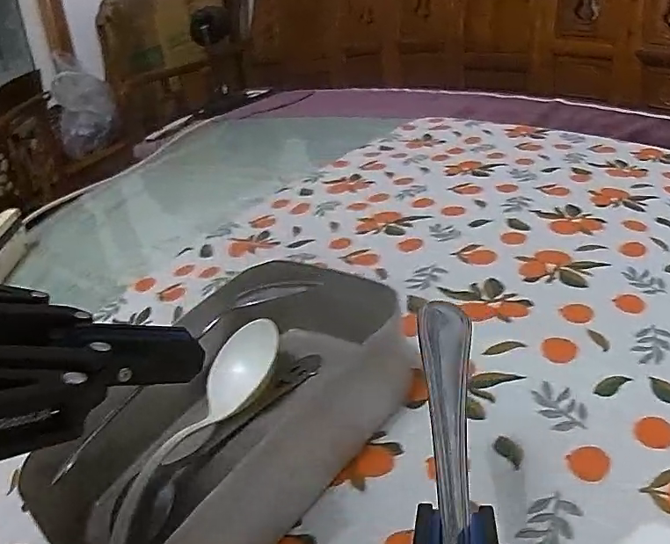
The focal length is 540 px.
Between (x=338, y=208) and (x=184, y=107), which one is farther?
(x=184, y=107)

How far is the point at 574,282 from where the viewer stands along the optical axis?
13.60 inches

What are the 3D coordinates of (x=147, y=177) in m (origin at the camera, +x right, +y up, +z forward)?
(-0.323, 0.171, 0.882)

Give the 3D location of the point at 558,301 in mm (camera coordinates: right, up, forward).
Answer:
(144, -16, 331)

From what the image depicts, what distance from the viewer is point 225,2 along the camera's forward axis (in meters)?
2.092

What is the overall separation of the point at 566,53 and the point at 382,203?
951 mm

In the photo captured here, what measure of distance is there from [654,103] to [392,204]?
895 mm

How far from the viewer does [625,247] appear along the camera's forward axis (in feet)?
1.214

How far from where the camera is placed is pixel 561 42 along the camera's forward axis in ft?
3.860

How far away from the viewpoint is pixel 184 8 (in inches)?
73.91

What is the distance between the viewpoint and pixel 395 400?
0.277m

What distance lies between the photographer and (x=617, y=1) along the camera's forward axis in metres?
1.046

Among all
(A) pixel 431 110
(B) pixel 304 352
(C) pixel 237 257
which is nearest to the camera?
(B) pixel 304 352

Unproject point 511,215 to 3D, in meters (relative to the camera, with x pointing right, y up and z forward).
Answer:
(0.148, 0.051, 0.447)

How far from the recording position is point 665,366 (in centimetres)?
25.9

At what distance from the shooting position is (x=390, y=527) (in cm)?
21.9

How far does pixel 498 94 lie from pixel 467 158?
800mm

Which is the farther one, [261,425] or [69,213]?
[69,213]

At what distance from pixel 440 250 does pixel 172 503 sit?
270 mm

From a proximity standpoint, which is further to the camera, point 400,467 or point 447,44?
point 447,44

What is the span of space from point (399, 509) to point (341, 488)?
33mm

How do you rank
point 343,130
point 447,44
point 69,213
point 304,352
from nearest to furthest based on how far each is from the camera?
point 304,352, point 343,130, point 69,213, point 447,44

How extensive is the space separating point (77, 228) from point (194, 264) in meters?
0.370
